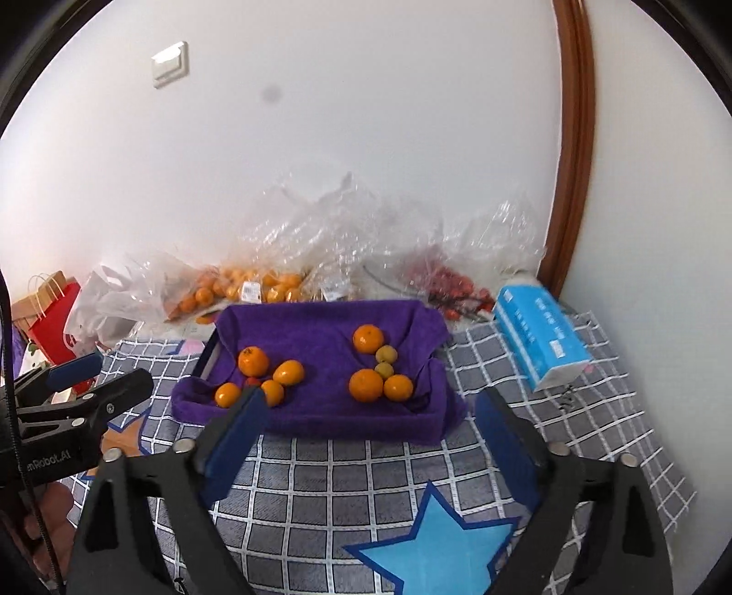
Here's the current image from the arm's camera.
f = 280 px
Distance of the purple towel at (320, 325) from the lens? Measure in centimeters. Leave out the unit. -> 43.9
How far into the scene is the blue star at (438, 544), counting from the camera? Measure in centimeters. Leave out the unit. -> 19.1
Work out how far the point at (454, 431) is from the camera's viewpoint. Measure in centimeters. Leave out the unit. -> 29.3
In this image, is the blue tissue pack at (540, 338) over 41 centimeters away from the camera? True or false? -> False.
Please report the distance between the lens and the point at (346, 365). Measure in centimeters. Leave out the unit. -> 37.8
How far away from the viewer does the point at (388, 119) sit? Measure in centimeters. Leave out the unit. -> 40.9
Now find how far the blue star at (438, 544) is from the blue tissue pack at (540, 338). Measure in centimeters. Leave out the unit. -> 26.8
